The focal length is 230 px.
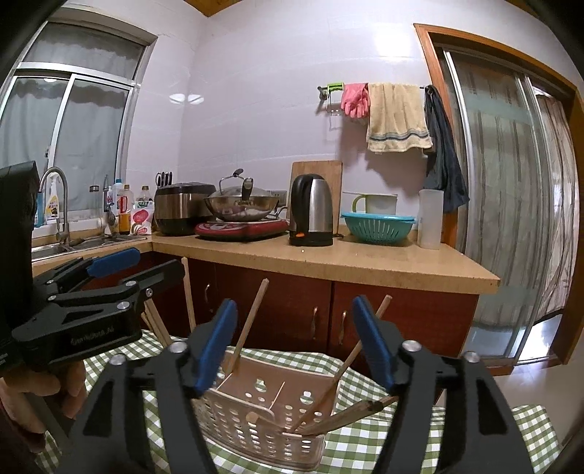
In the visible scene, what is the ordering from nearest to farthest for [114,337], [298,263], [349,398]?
[114,337] < [349,398] < [298,263]

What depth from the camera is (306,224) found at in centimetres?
67.8

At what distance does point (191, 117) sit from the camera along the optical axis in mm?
1336

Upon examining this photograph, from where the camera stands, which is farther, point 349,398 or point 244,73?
point 244,73

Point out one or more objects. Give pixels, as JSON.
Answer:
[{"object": "green-and-white checked tablecloth", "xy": [350, 445]}]

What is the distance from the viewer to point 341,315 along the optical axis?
0.52 meters

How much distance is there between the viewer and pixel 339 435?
0.760 ft

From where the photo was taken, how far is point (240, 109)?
1169mm

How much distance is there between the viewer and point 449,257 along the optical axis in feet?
1.83

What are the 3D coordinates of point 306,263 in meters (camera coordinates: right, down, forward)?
(0.029, 0.039, 0.515)

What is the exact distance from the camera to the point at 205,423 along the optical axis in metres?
0.21

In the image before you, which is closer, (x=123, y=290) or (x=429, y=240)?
(x=123, y=290)

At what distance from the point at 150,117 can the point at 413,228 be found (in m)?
1.74

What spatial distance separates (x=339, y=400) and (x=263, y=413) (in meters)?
0.25

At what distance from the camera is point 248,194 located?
26.26 inches

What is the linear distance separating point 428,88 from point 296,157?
0.77m

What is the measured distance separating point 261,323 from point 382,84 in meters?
1.09

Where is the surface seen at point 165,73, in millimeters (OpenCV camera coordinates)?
(-960, -1297, 1089)
